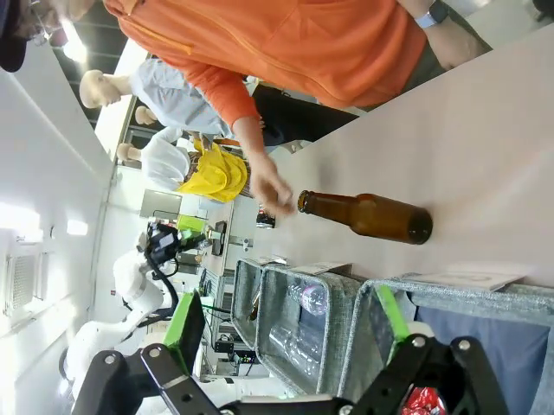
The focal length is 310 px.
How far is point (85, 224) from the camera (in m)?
3.913
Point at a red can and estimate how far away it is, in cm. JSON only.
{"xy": [424, 402], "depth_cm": 29.4}
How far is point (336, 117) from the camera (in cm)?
142.1
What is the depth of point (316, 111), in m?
1.370
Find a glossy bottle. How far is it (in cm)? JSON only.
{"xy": [373, 216], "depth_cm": 36.6}
